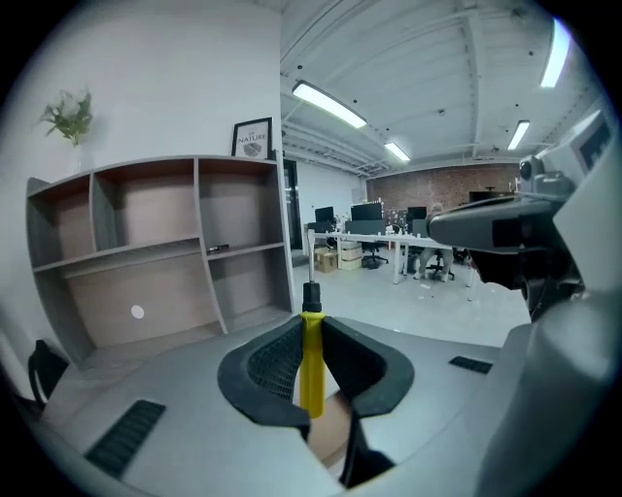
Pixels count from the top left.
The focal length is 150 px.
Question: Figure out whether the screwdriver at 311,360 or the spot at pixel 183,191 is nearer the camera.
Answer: The screwdriver at 311,360

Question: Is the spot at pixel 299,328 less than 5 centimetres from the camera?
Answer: No

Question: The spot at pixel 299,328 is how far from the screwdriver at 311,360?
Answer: 2.9 centimetres

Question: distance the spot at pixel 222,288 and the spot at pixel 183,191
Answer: 36.8 centimetres

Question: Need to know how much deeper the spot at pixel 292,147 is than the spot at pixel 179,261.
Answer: 266.6 centimetres

